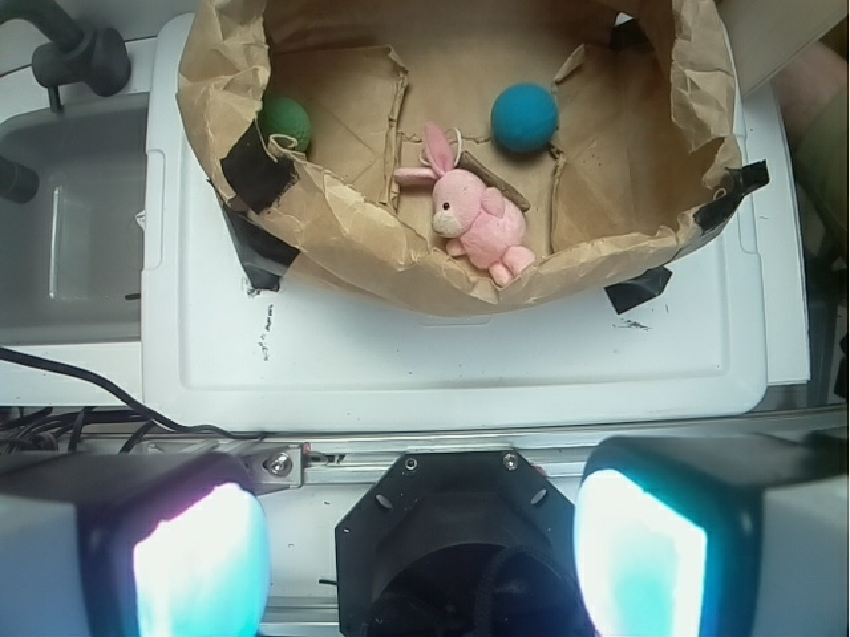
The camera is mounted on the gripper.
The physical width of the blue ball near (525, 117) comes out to 4.0 centimeters.
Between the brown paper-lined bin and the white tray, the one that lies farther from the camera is the white tray.
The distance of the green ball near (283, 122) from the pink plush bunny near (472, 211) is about 12.3 centimeters.
